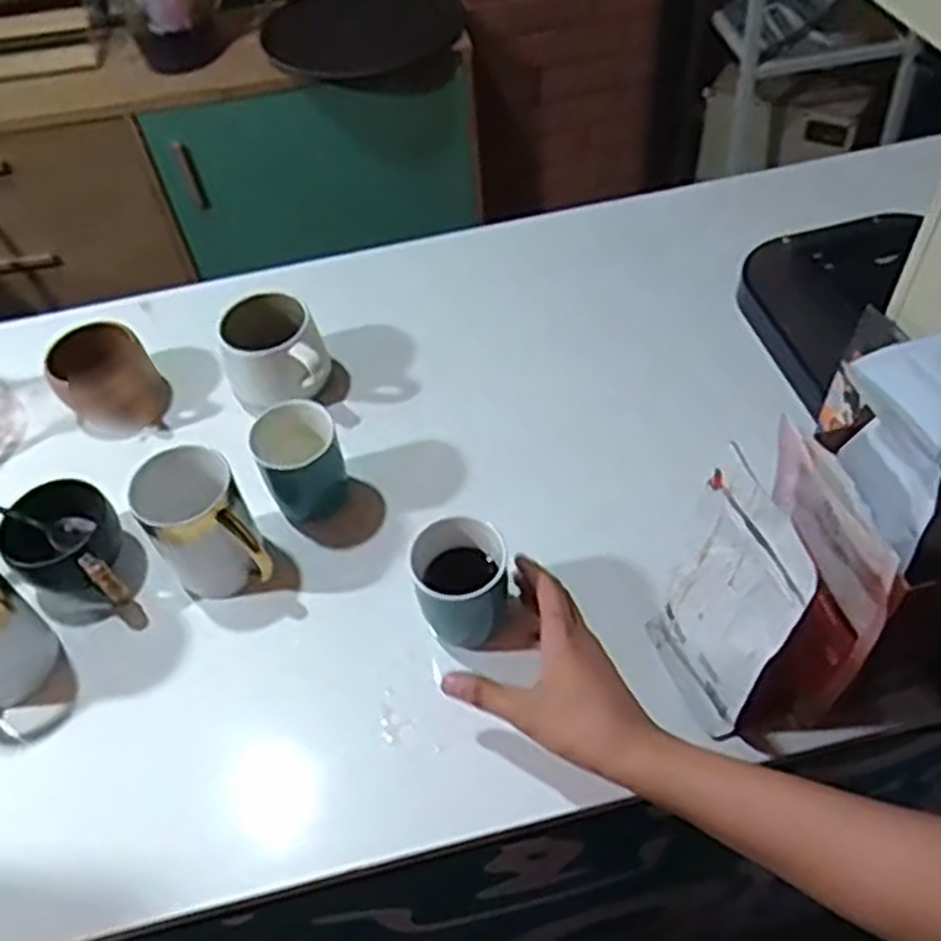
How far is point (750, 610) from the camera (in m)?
0.485
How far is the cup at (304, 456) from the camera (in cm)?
67.8
